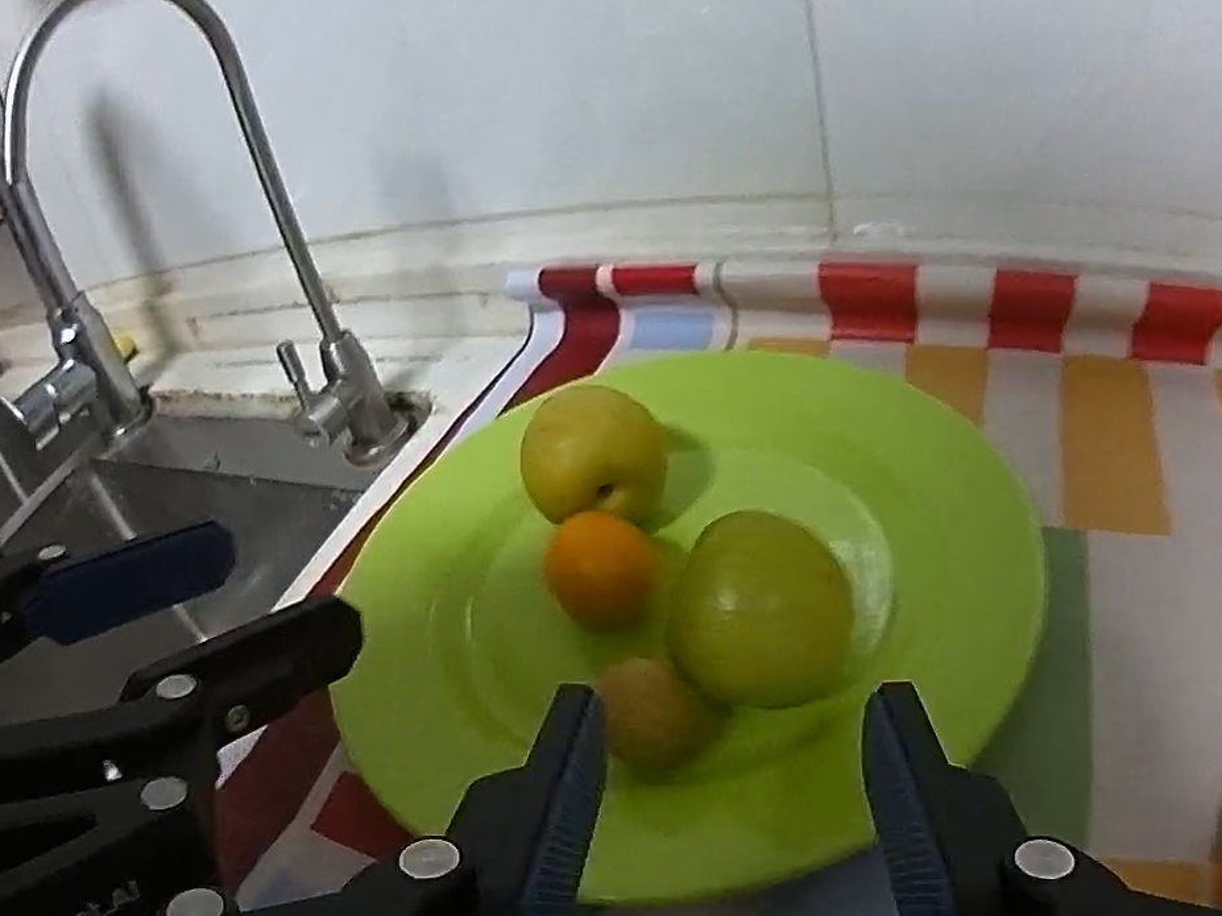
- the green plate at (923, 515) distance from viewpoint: 0.249 m
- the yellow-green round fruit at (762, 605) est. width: 0.045 m
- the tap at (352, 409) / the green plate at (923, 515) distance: 0.271 m
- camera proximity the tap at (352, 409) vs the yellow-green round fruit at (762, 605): The yellow-green round fruit
